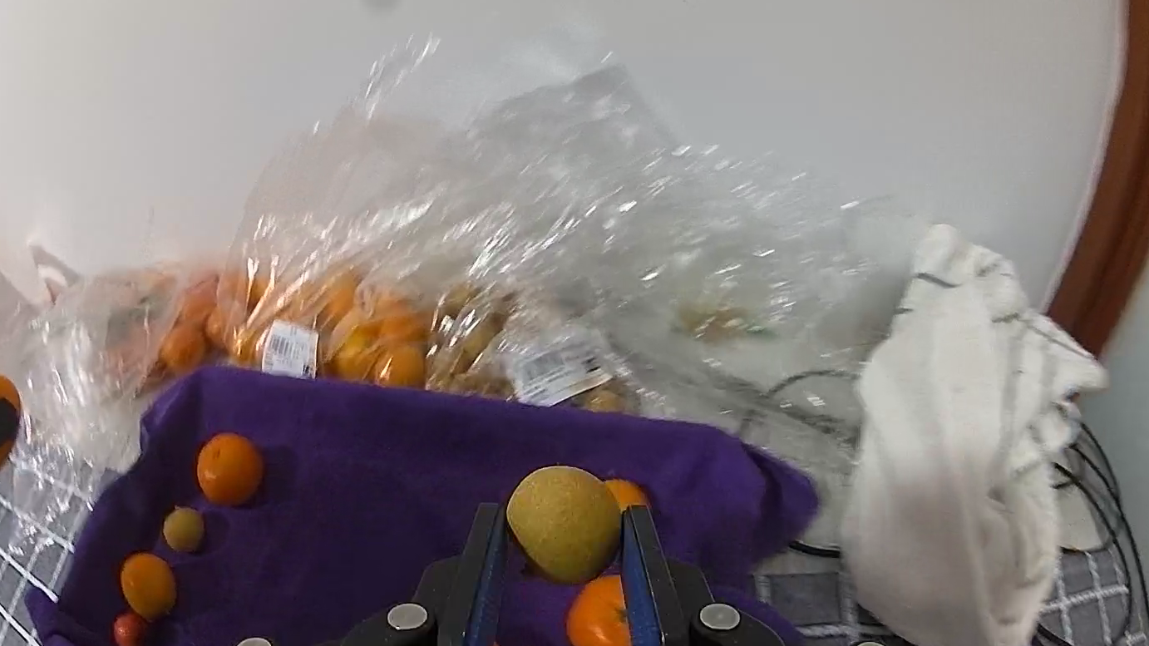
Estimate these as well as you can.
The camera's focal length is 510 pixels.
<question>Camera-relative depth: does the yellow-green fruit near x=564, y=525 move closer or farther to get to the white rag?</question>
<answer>farther</answer>
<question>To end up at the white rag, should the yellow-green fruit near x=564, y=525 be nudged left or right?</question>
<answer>right</answer>
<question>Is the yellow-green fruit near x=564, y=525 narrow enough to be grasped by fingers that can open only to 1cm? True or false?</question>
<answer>False</answer>
